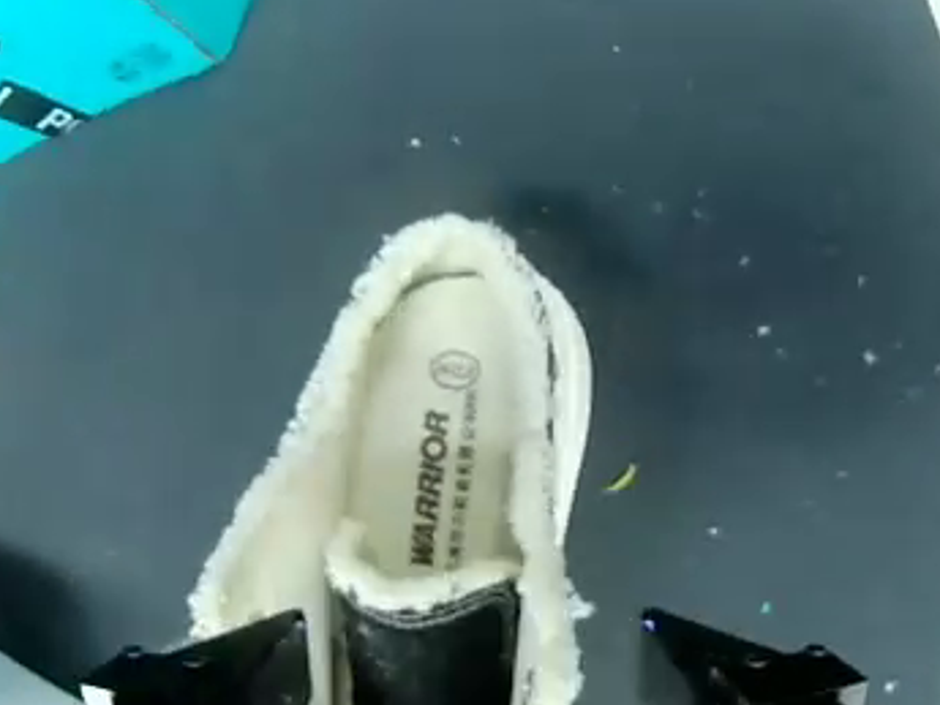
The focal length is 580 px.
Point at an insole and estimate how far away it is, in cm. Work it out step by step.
Pixel: (440, 415)
Edge pixels: (359, 426), (515, 428)
Size in pixels = sqrt((515 - 359)^2 + (428 - 426)^2) = 156 px
Actual size ≈ 4.3 cm
Distance from the camera = focal length * actual size / size in pixels = 580 * 4.3 / 156 = 16.0 cm
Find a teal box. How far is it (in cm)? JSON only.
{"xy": [137, 1], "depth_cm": 18.6}
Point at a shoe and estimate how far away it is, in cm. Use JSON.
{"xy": [404, 518], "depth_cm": 15.1}
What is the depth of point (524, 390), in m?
0.150
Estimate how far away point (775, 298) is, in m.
0.180
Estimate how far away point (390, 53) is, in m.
0.226
